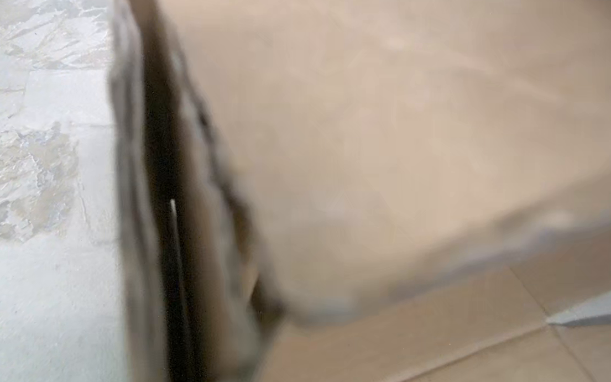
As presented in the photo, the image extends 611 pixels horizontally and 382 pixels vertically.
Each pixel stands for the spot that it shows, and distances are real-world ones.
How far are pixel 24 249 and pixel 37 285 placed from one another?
0.023 m

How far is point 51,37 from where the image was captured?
25.4 cm

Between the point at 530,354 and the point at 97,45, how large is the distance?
308mm

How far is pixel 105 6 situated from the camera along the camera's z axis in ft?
0.930

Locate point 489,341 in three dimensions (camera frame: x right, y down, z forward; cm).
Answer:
(7.3, 5.9, 18.8)

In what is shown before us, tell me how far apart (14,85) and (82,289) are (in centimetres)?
16.6

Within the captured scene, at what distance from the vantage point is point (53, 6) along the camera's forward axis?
10.82 inches

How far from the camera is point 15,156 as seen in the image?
0.632ft

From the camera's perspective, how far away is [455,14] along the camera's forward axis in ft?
0.185

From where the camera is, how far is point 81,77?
236mm

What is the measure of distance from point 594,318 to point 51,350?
238 millimetres

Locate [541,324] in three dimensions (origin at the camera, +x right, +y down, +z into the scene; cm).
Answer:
(9.5, 5.3, 19.7)

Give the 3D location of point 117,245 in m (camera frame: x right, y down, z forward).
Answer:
(-0.098, 0.027, 0.179)

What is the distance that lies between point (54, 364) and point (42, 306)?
0.027m

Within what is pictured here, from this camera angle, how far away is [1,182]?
0.596ft

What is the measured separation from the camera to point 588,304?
0.676 feet

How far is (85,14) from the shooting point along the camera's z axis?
275 millimetres
